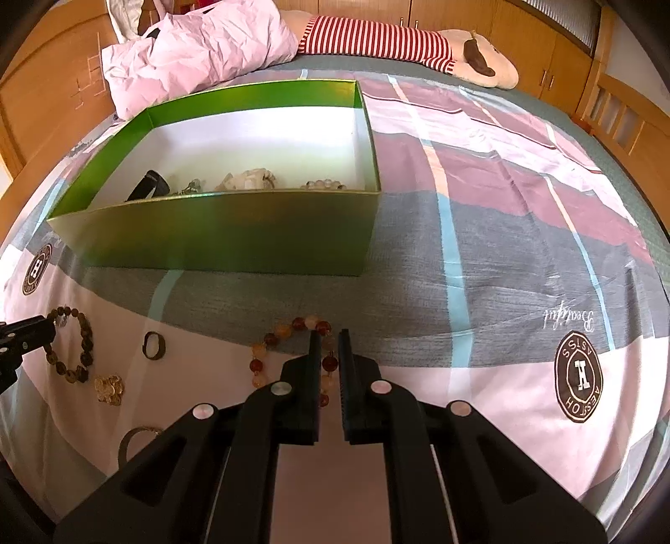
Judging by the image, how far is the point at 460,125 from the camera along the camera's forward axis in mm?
328

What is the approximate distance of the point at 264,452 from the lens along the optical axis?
50 mm

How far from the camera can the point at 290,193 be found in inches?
4.51

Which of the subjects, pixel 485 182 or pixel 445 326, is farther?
pixel 485 182

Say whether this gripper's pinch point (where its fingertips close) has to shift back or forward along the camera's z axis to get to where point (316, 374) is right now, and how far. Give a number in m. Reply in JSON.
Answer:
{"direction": "back", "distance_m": 0.043}

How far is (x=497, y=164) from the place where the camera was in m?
0.264

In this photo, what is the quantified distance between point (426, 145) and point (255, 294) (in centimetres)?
26.6

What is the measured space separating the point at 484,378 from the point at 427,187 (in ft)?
0.582

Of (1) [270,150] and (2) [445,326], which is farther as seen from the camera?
(1) [270,150]

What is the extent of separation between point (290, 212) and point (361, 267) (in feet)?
0.206

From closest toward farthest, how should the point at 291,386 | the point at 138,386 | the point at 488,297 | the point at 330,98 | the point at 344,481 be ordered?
the point at 291,386 → the point at 344,481 → the point at 138,386 → the point at 488,297 → the point at 330,98

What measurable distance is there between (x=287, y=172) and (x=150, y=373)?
0.210 meters

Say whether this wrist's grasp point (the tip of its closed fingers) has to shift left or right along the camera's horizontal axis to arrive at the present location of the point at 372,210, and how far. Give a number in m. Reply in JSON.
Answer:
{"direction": "right", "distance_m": 0.020}

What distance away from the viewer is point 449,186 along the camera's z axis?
0.231 meters

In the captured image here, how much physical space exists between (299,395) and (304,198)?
0.085m

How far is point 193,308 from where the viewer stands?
158mm

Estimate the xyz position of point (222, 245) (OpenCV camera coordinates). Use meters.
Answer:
(-0.067, -0.017, 0.148)

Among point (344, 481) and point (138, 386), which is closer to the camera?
point (344, 481)

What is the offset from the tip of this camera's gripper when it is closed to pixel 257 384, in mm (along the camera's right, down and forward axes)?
(-43, 28, 5)

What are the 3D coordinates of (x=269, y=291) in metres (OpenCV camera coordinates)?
(-0.041, 0.012, 0.168)

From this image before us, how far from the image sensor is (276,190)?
0.114m

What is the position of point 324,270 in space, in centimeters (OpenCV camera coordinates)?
(-0.4, -0.2, 16.9)

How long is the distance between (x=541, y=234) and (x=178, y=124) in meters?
0.450

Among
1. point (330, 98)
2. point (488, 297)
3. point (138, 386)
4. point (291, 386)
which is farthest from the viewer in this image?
point (330, 98)

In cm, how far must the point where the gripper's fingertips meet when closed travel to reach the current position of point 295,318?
3.7

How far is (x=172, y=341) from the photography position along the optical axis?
0.145 meters

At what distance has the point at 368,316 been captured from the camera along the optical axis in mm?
159
